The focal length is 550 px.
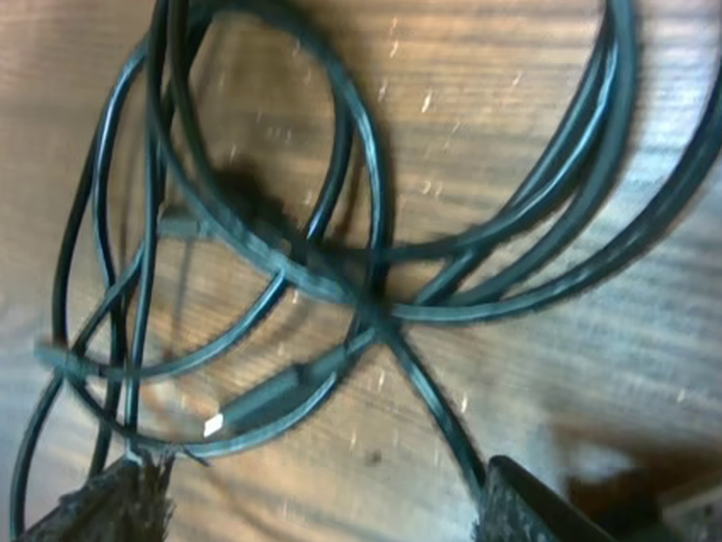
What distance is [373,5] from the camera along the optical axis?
0.455 feet

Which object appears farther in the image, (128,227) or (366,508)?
(128,227)

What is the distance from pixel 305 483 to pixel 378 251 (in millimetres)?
70

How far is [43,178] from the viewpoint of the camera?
23.4 cm

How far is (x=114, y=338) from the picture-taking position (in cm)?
19.5

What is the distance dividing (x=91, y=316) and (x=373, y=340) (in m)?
0.121

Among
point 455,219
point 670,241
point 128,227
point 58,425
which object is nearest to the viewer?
point 670,241

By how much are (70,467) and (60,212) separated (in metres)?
0.109

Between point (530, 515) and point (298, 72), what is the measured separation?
12.4cm

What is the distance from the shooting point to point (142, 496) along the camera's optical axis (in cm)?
7.7

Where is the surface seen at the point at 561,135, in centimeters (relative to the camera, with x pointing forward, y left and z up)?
(11.3, -4.0, 2.7)

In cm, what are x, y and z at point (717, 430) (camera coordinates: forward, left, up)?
(10.1, -6.3, -2.8)

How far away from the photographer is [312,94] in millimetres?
150

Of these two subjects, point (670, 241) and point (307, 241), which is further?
point (307, 241)

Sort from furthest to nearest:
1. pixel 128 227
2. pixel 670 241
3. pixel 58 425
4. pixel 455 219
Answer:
pixel 58 425, pixel 128 227, pixel 455 219, pixel 670 241

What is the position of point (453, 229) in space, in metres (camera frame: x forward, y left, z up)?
(0.128, -0.021, 0.009)

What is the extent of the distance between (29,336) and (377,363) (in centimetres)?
18.8

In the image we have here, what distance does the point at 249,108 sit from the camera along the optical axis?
0.163 metres

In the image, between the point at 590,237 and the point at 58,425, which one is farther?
the point at 58,425

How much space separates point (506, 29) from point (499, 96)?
14 millimetres

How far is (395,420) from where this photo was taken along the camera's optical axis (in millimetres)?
137

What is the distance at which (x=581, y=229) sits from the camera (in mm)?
113

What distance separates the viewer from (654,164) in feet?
0.346
